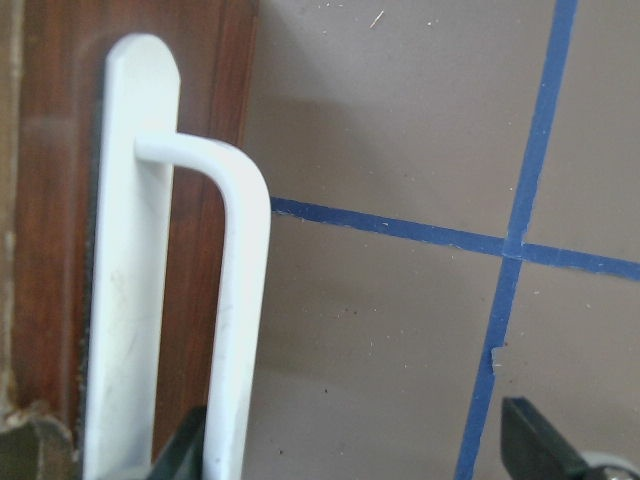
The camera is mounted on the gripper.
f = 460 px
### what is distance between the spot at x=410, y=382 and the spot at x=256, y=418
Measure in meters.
approx 0.10 m

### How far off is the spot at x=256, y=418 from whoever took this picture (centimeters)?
Looks like 29 cm.

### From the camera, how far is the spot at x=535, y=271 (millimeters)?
I'd say 244 mm.

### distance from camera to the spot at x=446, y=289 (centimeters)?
It's 25 cm away.

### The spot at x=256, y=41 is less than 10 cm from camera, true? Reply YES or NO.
NO

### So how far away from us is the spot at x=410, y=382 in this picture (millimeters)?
The depth is 265 mm.

